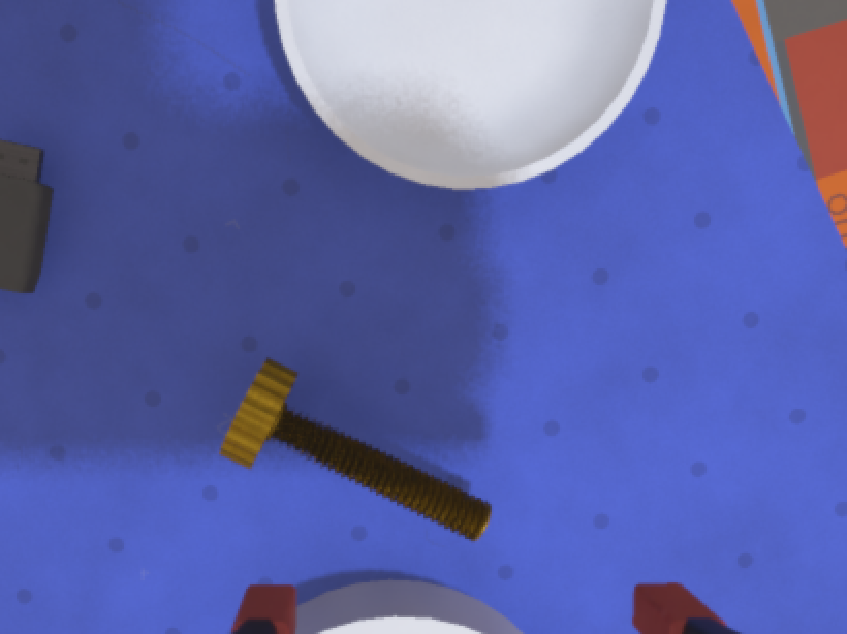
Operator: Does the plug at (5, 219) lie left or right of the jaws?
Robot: My answer: left.
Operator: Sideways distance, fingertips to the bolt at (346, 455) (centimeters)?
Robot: From here, 2.2 cm to the left.
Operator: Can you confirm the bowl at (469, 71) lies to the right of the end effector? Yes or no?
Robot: yes
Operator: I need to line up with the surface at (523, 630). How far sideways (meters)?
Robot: About 0.031 m to the right.
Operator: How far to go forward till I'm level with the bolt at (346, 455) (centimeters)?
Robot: 6.2 cm from the fingertips.
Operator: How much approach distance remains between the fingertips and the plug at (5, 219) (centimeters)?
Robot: Estimated 6.8 cm.
